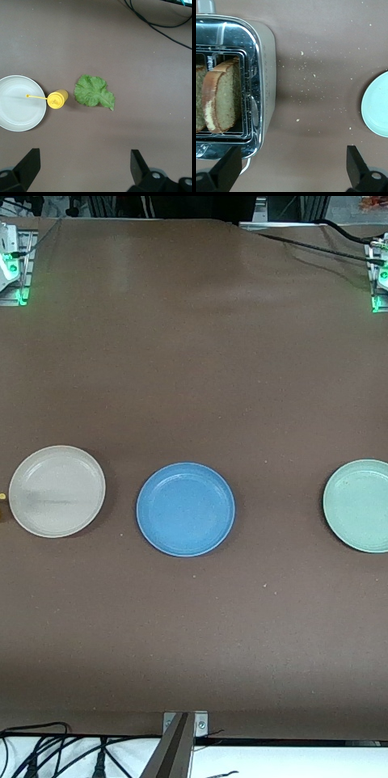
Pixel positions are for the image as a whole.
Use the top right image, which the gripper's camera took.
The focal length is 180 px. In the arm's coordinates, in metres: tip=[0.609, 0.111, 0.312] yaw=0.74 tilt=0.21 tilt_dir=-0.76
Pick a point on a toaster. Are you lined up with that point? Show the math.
Toaster: pixel (264, 84)
Going straight down, the gripper lands at: (299, 70)
Gap right in the picture ≈ -0.055 m
Gap up in the picture ≈ 0.017 m (measured in the arm's xy plane; from this camera angle, the point appears below the landing spot)
Picture right, in the arm's axes = (cos(yaw), sin(yaw)) = (cos(0.74), sin(0.74)) = (0.738, 0.674)
Picture up, in the arm's axes = (-sin(yaw), cos(yaw)) = (-0.674, 0.738)
Move = gap right · picture right + gap up · picture up = -0.055 · (0.738, 0.674) + 0.017 · (-0.674, 0.738) = (-0.052, -0.025) m
New position = tip + move = (0.609, 0.111) + (-0.052, -0.025) = (0.557, 0.086) m
Length of the move = √((-0.052)² + (-0.025)²) = 0.058 m
Lined up (within 0.02 m)? 0.058 ≥ 0.02, so no
